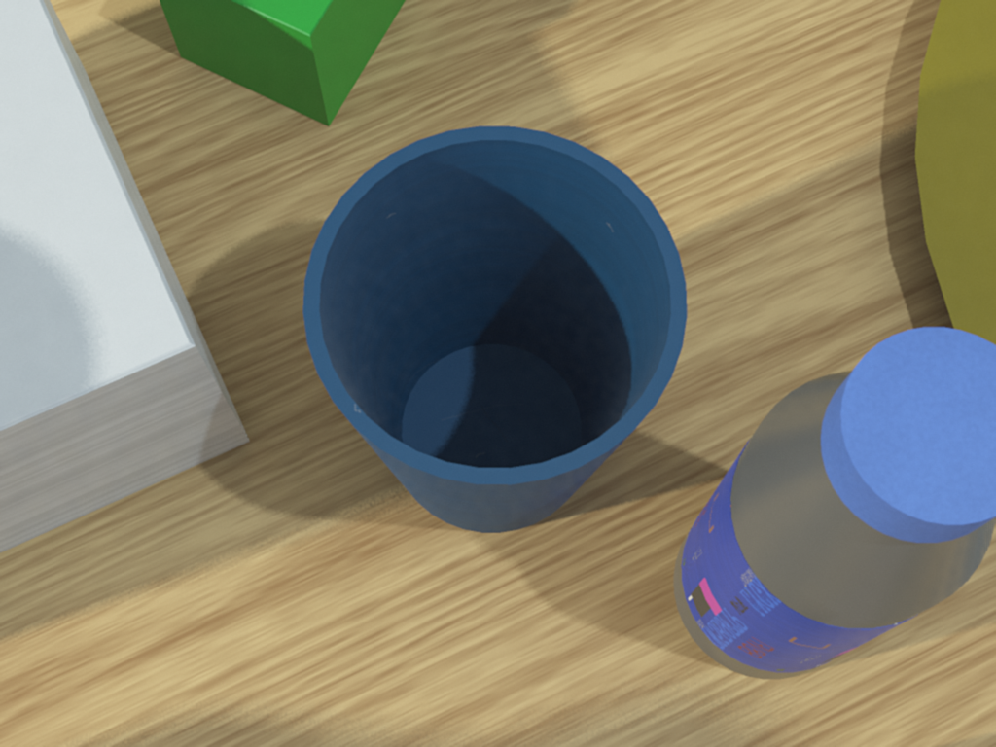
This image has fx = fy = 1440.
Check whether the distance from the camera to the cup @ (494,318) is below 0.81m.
Yep.
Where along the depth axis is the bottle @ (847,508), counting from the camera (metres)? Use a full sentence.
Looking through the camera, the bottle @ (847,508) is about 0.223m away.
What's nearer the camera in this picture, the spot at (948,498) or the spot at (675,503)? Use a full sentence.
Between the spot at (948,498) and the spot at (675,503), the lens is nearest to the spot at (948,498).
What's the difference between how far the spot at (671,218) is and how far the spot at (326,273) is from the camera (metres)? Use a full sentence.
The spot at (671,218) is more remote from the camera than the spot at (326,273) by 0.102m.
